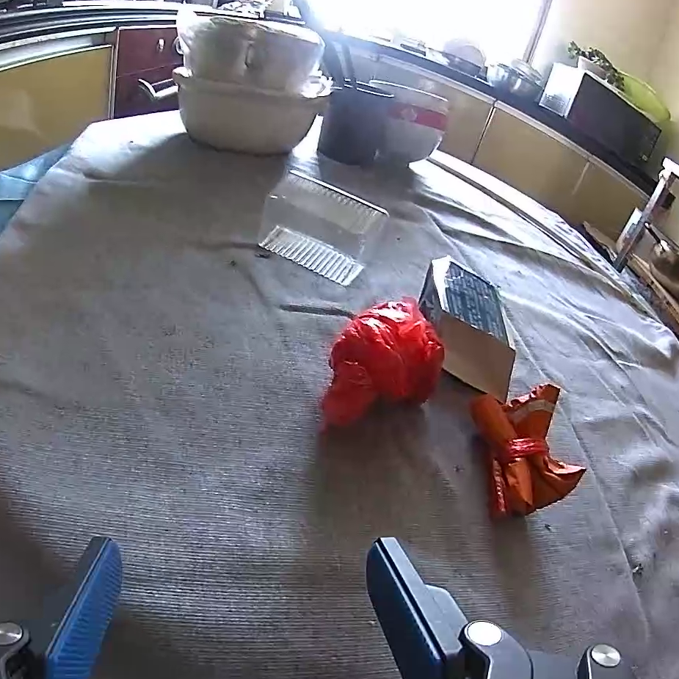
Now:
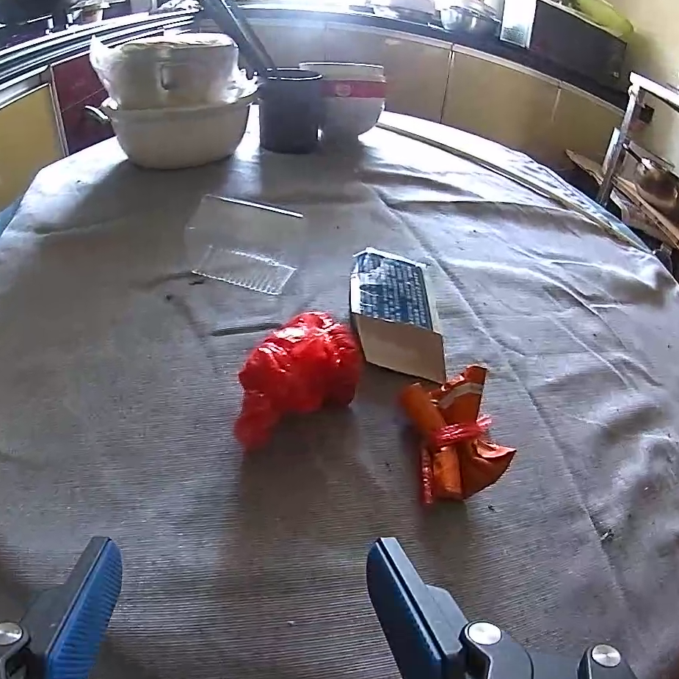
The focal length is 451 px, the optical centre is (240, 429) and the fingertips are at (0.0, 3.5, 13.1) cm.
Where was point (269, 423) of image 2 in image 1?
[366, 401]
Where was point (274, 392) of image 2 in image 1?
[377, 368]
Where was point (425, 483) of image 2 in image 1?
[498, 492]
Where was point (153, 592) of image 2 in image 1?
[216, 573]
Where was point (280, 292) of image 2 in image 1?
[349, 284]
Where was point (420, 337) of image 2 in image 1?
[494, 350]
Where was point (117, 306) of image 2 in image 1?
[173, 261]
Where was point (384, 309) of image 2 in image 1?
[468, 315]
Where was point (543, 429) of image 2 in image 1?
[585, 462]
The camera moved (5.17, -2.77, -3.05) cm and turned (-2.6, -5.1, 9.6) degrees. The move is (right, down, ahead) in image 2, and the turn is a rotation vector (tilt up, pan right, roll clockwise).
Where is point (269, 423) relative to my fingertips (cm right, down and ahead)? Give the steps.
Match in image 1: (366, 401)
Lens distortion: small
Corrected for the turn = (366, 401) rotated by (2.6, 5.1, -9.6) degrees = (403, 355)
Shift in x = 403 - 269 = 134 px
Pixels from centre = 403 - 240 = 163 px
Depth = (focal length · move right - pixels from centre · move ahead) / shift = (451 · 5.17 - 163 · (-3.05)) / 134 = (2331.67 - (-497.15)) / 134 = 2828.82 / 134 = 21.1 cm
Right of the camera = (x - centre x) · depth / focal length = (269 - 240) · 21.1 / 451 = 1.4 cm
Down from the camera = (y - centre y) · depth / focal length = (423 - 429) · 21.1 / 451 = -0.3 cm
From the fingertips = (right, down, depth) - fingertips = (1.4, -0.3, 21.1) - (0.0, 3.5, 13.1) = (1.4, -3.8, 8.0) cm
Would closing now pinch that exact spot? no
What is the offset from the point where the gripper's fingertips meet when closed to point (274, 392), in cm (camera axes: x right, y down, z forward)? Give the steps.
Match in image 1: (377, 368)
Lens distortion: small
Corrected for the turn = (377, 368) rotated by (2.6, 5.1, -9.6) degrees = (409, 318)
Shift in x = 409 - 274 = 135 px
Pixels from centre = 409 - 240 = 169 px
Depth = (focal length · move right - pixels from centre · move ahead) / shift = (451 · 5.17 - 169 · (-3.05)) / 135 = (2331.67 - (-515.45)) / 135 = 2847.12 / 135 = 21.1 cm
Right of the camera = (x - centre x) · depth / focal length = (274 - 240) · 21.1 / 451 = 1.6 cm
Down from the camera = (y - centre y) · depth / focal length = (392 - 429) · 21.1 / 451 = -1.7 cm
From the fingertips = (right, down, depth) - fingertips = (1.6, -1.7, 21.1) - (0.0, 3.5, 13.1) = (1.6, -5.2, 8.0) cm
Would closing now pinch that exact spot? no
